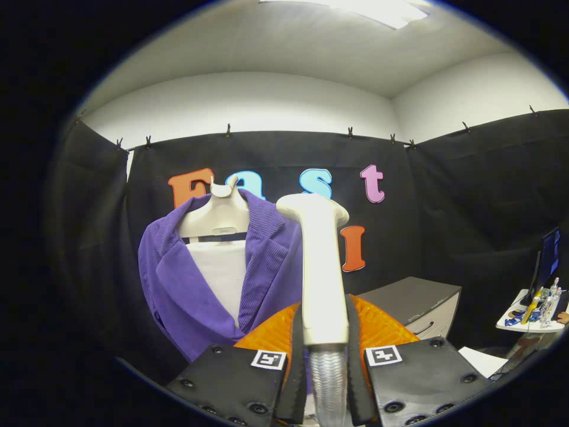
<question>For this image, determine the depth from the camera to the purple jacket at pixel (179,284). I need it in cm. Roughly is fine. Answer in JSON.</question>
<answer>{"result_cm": 32}</answer>
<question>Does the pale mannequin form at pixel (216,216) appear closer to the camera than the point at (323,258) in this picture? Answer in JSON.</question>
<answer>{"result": false}</answer>
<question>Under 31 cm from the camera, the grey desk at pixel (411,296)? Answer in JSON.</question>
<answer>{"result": false}</answer>
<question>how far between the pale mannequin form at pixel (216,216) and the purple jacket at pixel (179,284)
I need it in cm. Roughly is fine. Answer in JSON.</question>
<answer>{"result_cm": 18}</answer>
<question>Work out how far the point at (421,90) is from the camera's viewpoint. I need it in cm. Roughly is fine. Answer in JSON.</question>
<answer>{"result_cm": 142}</answer>
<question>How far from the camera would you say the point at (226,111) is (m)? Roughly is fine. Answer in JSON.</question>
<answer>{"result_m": 1.42}</answer>
